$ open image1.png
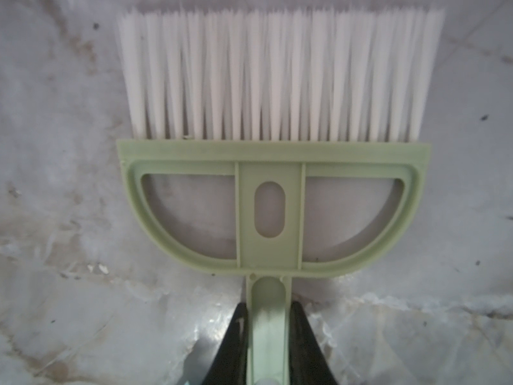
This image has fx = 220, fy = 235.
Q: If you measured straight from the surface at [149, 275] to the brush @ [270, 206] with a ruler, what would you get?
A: 2.5 inches
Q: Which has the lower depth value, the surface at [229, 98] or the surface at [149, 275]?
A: the surface at [229, 98]
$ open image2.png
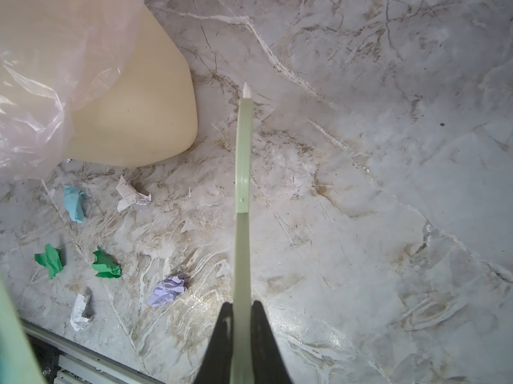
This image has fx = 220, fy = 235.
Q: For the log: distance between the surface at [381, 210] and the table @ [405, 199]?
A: 1.2 inches
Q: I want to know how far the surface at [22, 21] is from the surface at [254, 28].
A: 12.6 inches
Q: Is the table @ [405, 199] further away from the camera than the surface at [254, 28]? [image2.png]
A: nope
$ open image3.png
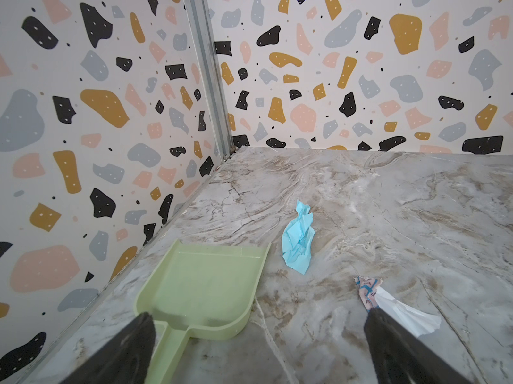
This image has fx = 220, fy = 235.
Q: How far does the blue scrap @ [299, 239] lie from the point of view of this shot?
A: 10.1 inches
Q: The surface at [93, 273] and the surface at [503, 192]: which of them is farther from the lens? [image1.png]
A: the surface at [93, 273]
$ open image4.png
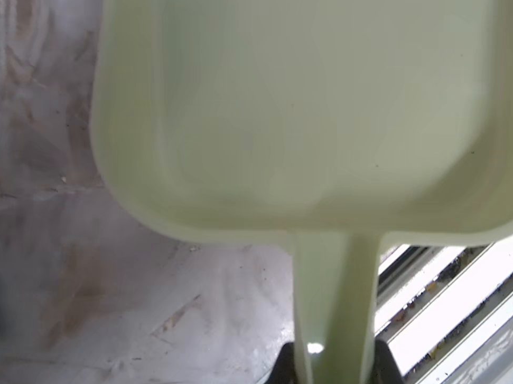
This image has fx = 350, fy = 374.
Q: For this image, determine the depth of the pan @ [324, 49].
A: 4.3 inches
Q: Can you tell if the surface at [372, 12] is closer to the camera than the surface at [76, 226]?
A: yep
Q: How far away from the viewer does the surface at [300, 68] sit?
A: 4.3 inches
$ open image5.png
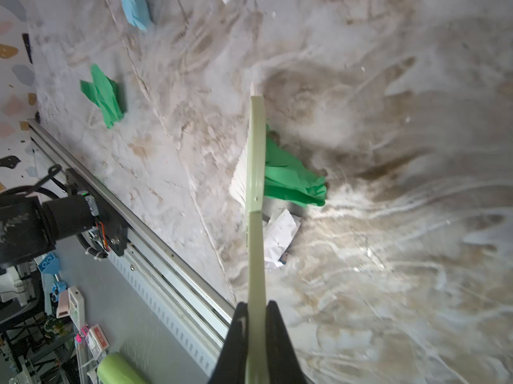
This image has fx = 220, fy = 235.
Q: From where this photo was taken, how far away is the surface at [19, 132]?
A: 19.9 inches
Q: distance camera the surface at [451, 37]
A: 4.4 inches
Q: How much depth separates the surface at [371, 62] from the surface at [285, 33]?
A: 0.9 inches
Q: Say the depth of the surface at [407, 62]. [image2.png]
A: 11.8 inches
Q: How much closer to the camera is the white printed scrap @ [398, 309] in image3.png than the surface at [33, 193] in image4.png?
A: 1.9 inches
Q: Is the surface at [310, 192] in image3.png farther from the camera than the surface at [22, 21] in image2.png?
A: yep
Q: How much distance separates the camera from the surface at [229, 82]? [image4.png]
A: 4.4 inches
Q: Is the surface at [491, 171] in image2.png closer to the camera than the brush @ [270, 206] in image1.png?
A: nope
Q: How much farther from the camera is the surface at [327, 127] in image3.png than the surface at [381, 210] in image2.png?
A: 7.2 inches
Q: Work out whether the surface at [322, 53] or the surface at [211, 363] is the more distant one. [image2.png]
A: the surface at [322, 53]
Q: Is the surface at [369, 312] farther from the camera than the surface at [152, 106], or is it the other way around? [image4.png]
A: the surface at [152, 106]
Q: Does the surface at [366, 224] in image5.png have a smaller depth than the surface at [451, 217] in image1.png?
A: nope
